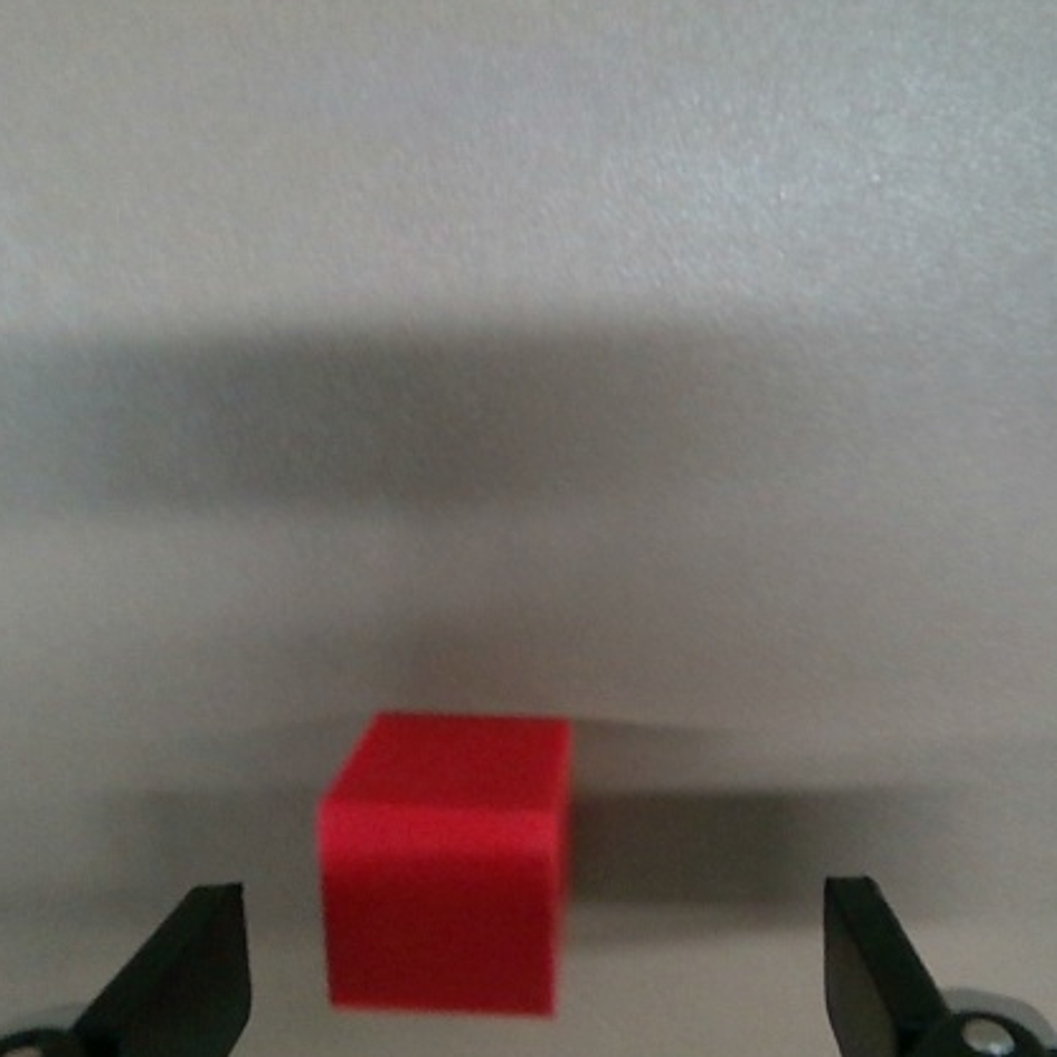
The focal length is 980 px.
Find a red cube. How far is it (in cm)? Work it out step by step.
Pixel: (447, 865)
Edge pixels: (437, 1013), (448, 717)
Apparent span = √((448 − 437)² + (1013 − 717)²) = 296 px
Physical span ≈ 4.6 cm
Depth = focal length × physical span / apparent span = 980 × 4.6 / 296 = 15.2 cm
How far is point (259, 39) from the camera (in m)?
0.14
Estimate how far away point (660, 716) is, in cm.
16.9
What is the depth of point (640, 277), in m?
0.15
